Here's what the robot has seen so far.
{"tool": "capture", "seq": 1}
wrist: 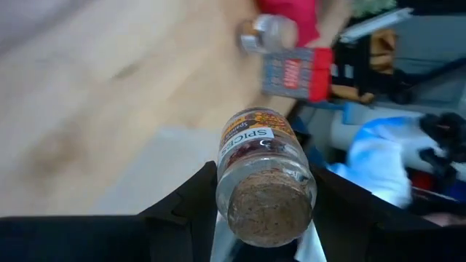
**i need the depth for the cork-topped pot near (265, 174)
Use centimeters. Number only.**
8.1

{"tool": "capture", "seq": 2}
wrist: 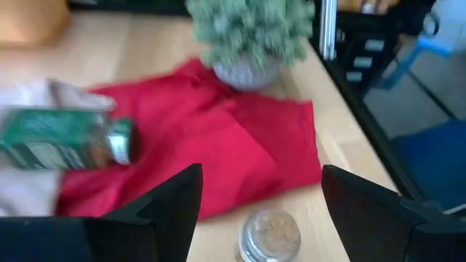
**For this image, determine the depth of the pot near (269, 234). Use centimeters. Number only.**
14.7

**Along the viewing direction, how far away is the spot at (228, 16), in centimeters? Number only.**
24.0

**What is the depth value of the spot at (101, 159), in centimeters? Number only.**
20.8

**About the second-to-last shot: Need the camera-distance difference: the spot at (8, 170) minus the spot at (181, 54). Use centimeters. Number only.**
-7.2

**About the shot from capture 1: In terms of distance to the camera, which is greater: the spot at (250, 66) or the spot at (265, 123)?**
spot at (250, 66)

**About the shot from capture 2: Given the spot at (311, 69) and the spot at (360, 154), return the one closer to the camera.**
spot at (360, 154)

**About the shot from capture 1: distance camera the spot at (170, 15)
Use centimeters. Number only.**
19.8

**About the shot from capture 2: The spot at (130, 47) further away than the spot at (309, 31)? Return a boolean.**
True

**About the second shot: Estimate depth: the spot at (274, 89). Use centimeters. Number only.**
34.6

